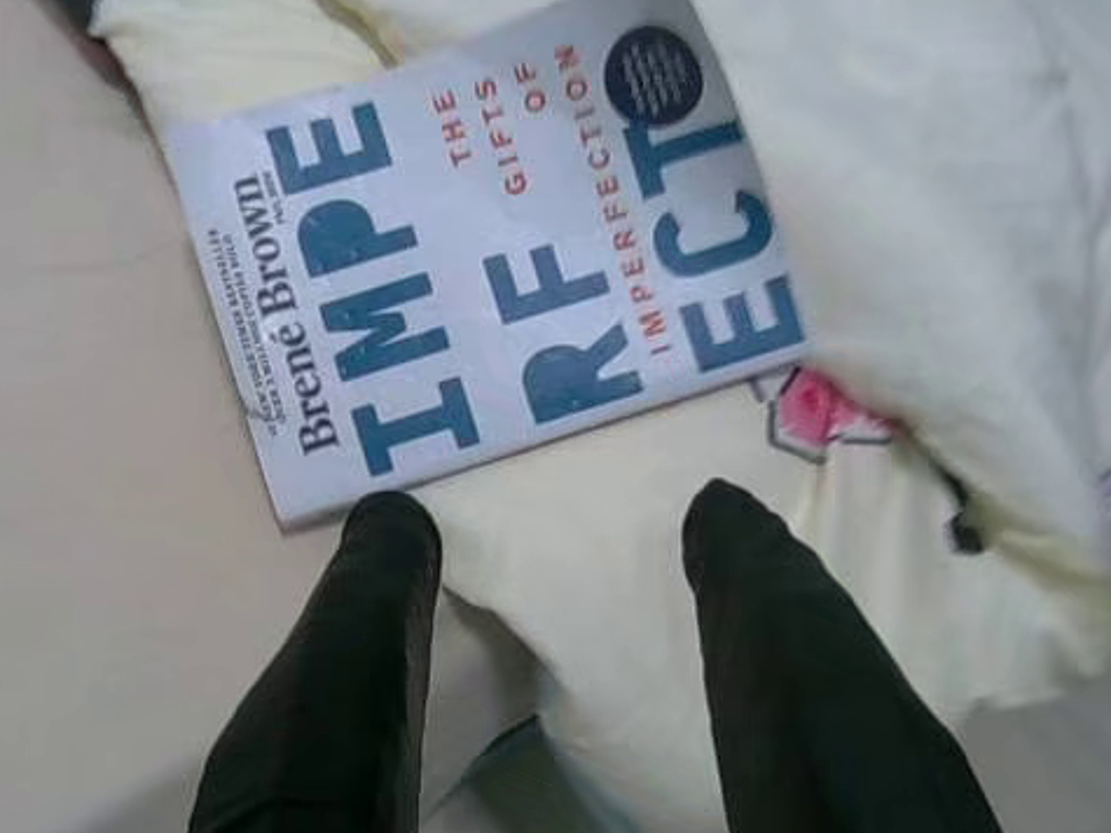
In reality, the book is 7 inches wide.
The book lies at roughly 13 inches from the camera.
